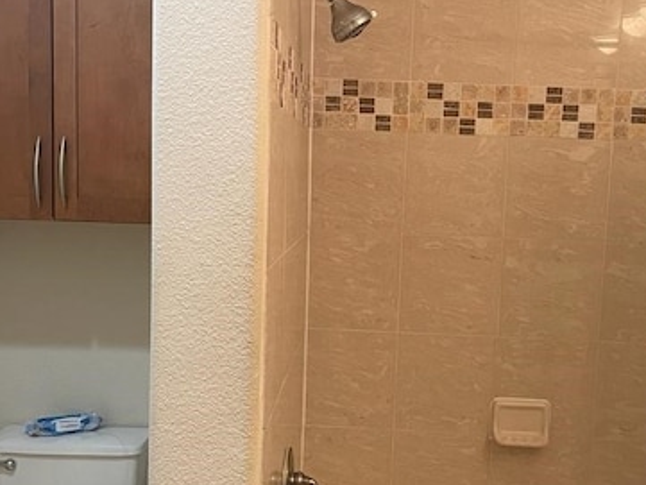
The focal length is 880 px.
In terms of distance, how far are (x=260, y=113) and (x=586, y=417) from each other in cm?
143

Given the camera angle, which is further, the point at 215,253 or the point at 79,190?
the point at 79,190

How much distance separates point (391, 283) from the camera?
2278mm

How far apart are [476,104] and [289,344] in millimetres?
817

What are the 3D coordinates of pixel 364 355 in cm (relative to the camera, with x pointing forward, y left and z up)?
(230, -11, -29)

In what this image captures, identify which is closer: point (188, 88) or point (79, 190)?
point (188, 88)

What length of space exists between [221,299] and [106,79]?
116 cm

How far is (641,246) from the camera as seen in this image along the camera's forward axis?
2224mm

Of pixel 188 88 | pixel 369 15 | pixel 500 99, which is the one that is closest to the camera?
pixel 188 88

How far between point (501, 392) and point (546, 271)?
13.4 inches

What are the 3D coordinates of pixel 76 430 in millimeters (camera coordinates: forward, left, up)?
(2537, 704, -537)

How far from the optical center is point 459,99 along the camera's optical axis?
2.23 m

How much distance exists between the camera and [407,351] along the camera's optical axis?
229 centimetres

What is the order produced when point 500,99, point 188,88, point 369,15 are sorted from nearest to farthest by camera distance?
point 188,88, point 369,15, point 500,99

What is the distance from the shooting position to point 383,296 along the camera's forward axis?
2.28 m

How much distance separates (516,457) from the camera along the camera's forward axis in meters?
2.30

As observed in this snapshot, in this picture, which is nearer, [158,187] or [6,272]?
[158,187]

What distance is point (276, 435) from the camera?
1.61 m

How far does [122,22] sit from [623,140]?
1288 millimetres

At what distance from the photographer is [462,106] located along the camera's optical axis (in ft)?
7.31

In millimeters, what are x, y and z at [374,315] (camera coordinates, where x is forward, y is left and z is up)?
(2285, -135, -191)

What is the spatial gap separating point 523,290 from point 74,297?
1.30 m

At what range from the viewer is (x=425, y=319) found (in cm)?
228
